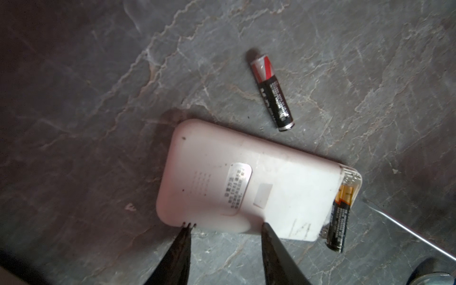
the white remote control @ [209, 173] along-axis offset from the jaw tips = 6 millimetres
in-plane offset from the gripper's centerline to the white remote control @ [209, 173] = left: 7 millimetres / up: 37 millimetres
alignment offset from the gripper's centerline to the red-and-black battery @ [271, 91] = right: 27 millimetres / up: 71 millimetres
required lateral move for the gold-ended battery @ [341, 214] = right
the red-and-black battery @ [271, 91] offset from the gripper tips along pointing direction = 30 millimetres
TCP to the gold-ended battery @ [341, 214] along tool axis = 14 millimetres
